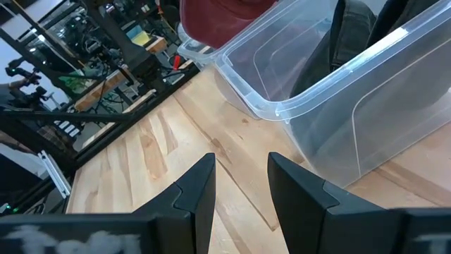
> How far apart sideways are the gripper tips and the bin located at (375,106), and in what direction? Give it in m. Just the number. Positive means right.
0.12
> In gripper-forward terms, how far away is the bin located at (375,106) from the tips? Give it in m. Just the number.
0.09
